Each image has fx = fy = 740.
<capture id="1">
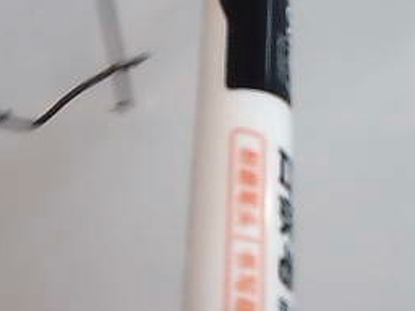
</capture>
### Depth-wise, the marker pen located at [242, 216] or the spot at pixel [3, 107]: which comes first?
The marker pen located at [242, 216].

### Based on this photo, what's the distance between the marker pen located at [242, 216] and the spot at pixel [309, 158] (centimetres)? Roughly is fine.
22 centimeters.

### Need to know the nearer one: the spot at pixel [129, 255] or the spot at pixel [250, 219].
The spot at pixel [250, 219].

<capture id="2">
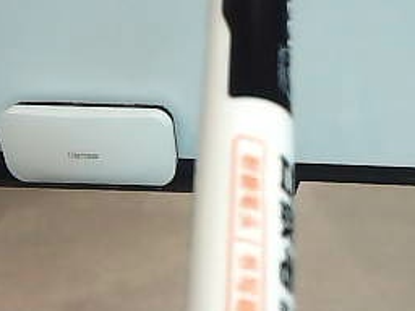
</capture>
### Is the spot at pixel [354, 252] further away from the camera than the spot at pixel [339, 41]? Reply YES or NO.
YES.

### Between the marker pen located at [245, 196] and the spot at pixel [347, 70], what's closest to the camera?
The marker pen located at [245, 196].

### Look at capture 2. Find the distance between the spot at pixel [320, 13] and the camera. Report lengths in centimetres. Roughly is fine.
50 centimeters.

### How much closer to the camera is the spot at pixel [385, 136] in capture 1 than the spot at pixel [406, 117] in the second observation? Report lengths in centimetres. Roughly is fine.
22 centimeters.

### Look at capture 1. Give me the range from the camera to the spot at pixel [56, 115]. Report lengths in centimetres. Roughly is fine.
34 centimeters.

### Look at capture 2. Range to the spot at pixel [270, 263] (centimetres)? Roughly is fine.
10 centimeters.

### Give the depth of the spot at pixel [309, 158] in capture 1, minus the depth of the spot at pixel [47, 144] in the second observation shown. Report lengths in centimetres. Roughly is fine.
-24 centimeters.

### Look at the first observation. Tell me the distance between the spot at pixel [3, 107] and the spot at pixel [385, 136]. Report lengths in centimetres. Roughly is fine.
17 centimeters.

